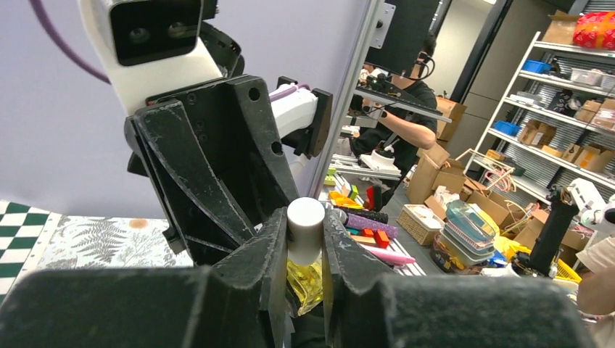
Query: I need the actual distance from the point at (452,141) to the point at (310,304), not the on-screen one. Round it.
Result: Approx. 493 centimetres
Query: The point at (35,254) to the point at (255,130), how far? Round it.
Result: Approx. 66 centimetres
Query: depth check: the point at (35,254) beyond the point at (255,130)? True or false?
Result: True
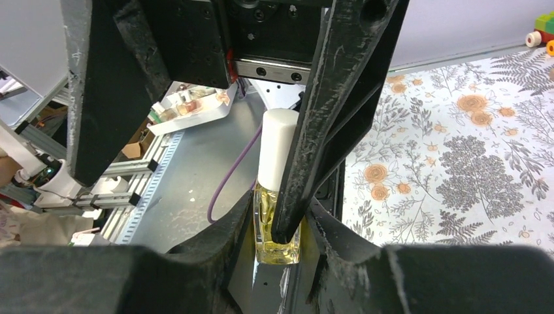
Query: I need the actual distance from the point at (350,121) to the point at (125,68), not the on-screen one. Round it.
Result: Approx. 11 centimetres
Query: The point at (350,103) to the point at (0,137), how far? Round it.
Result: Approx. 90 centimetres
Query: depth check: the point at (0,137) beyond the point at (125,68)? True or false?
Result: True
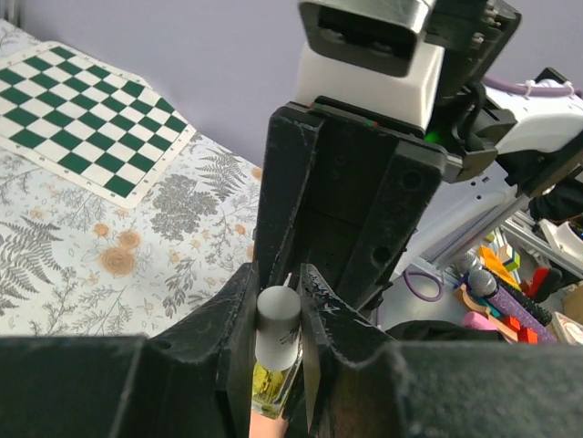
Query: I need the actual distance from the point at (526,66) to the point at (258,110), not the on-screen one. Round it.
Result: Approx. 47 centimetres
Query: The point at (566,299) to the point at (331,214), how far? Round it.
Result: Approx. 353 centimetres
Query: depth check: the point at (249,291) beyond the point at (526,66)? True or false?
Result: False
